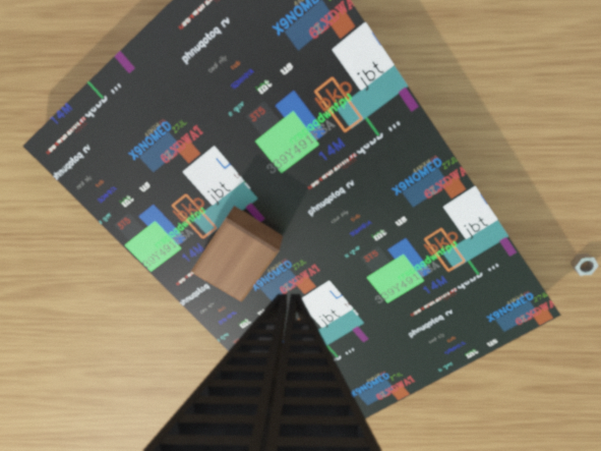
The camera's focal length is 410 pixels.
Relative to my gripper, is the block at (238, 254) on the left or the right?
Left.

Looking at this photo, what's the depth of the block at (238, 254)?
7.1 inches.

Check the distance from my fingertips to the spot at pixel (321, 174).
2.9 inches.

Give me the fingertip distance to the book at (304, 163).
3.0 inches.

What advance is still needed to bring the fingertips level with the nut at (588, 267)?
3.3 inches.

